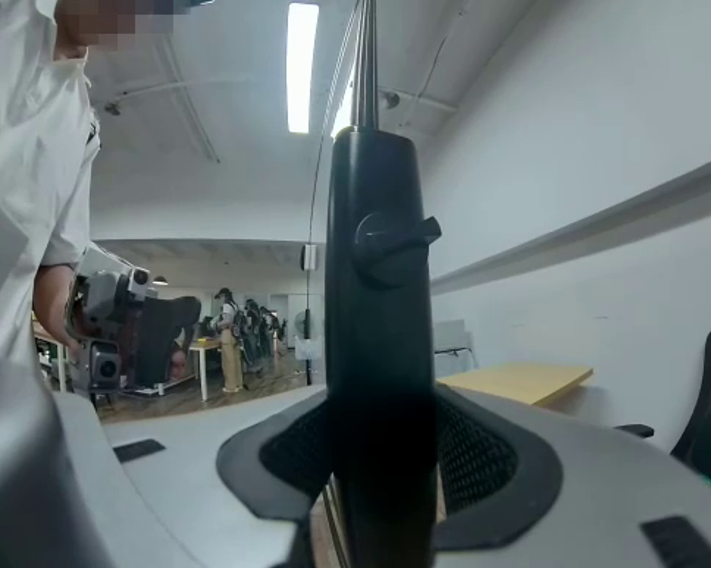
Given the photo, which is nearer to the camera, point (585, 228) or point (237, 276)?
point (585, 228)

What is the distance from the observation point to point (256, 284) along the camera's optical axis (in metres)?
5.978

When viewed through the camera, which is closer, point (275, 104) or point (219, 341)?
point (275, 104)

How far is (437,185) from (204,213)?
3312mm

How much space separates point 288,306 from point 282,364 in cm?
157.3

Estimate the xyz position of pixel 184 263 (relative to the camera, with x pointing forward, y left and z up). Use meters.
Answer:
(5.736, 4.972, 0.552)

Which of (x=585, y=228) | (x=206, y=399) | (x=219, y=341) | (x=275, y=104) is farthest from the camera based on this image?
(x=219, y=341)

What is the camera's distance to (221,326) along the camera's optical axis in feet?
11.253

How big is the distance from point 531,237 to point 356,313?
1.613 meters

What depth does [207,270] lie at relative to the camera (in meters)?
5.879

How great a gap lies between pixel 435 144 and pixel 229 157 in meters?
3.102

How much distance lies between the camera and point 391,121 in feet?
7.515

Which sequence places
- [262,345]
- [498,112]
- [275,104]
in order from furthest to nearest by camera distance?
[262,345] → [275,104] → [498,112]

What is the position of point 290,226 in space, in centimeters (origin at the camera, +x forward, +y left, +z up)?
(327.1, 99.6, 85.4)

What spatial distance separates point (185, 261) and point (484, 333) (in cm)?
734.5

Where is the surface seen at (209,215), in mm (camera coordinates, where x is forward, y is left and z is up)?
(3023, 2223, 1009)

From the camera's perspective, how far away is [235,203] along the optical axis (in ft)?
10.305

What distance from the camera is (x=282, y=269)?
6.273 meters

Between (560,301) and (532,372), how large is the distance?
0.480 meters

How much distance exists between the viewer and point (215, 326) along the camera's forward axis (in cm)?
350.3

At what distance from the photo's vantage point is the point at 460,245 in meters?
1.993

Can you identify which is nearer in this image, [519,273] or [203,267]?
[519,273]

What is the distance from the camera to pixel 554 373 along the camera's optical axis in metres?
0.846
